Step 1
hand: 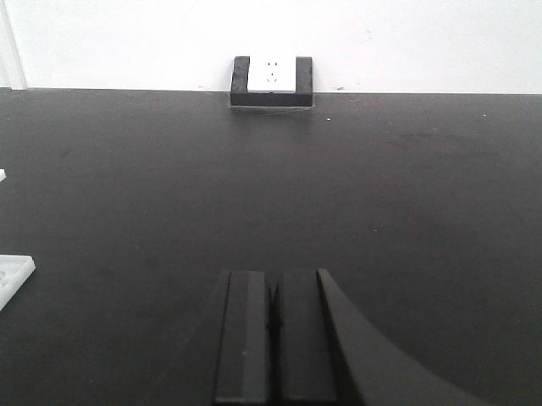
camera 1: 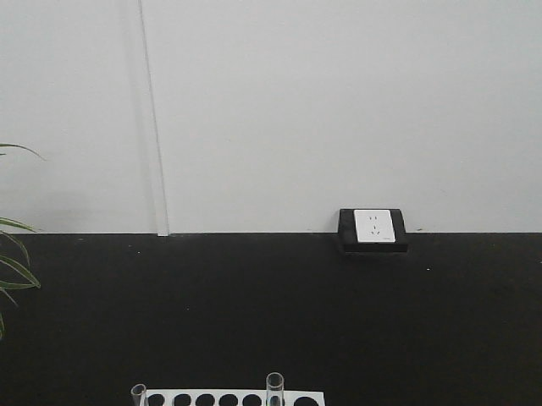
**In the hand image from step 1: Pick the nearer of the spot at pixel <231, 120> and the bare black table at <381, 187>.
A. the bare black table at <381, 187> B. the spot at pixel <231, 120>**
A.

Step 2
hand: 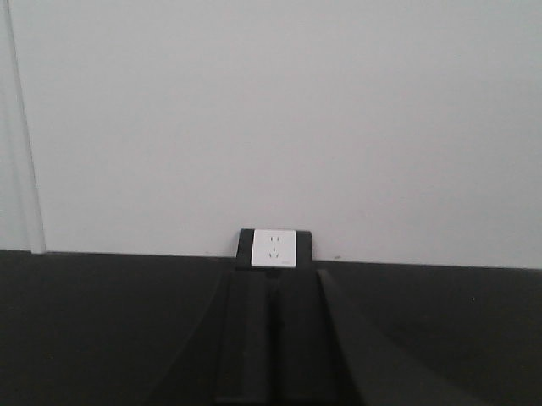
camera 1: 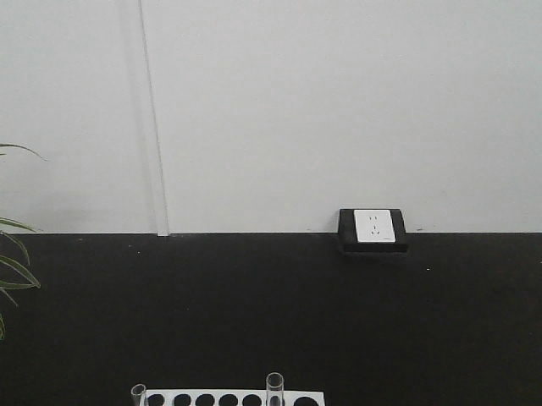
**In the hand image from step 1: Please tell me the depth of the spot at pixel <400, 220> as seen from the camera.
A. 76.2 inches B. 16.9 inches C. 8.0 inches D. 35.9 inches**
B.

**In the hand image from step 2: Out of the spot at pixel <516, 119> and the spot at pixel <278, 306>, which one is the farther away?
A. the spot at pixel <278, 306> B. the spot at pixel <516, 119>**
B.

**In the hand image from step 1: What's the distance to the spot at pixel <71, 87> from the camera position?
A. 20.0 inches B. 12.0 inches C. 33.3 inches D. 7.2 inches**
C.

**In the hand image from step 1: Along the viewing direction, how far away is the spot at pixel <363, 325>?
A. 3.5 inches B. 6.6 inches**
A.

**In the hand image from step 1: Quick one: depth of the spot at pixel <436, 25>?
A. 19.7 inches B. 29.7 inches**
B.

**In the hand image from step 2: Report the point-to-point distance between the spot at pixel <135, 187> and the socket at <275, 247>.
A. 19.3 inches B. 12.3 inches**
B.

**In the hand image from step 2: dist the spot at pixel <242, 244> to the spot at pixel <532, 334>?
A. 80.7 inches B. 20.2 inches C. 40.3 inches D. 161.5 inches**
B.

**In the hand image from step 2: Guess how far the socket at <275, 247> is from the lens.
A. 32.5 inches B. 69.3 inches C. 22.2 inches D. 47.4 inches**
A.

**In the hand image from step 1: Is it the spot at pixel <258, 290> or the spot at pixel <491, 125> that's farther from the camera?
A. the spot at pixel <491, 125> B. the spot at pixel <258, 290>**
A.

